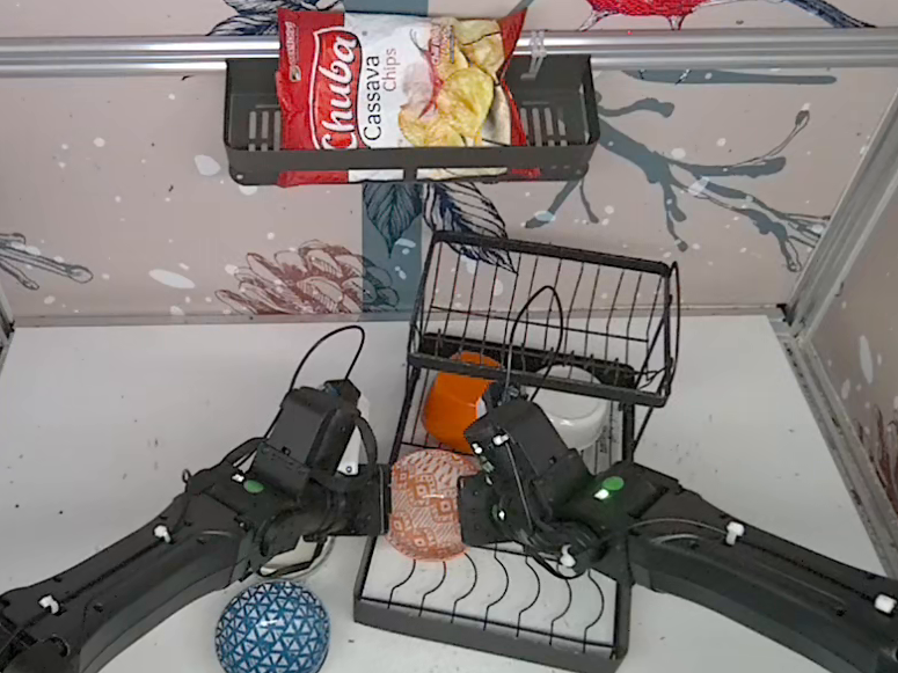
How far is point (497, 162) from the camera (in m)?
0.90
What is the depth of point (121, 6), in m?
0.93
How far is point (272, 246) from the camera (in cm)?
118.9
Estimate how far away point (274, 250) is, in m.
1.20
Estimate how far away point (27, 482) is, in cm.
106.5
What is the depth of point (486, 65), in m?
0.86
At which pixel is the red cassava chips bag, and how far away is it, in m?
(347, 81), 0.879 m
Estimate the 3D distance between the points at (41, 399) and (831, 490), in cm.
104.3
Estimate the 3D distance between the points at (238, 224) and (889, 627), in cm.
89.7
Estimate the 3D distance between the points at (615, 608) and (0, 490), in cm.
75.3
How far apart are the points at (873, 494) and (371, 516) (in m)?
0.73
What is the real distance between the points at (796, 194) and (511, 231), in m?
0.37
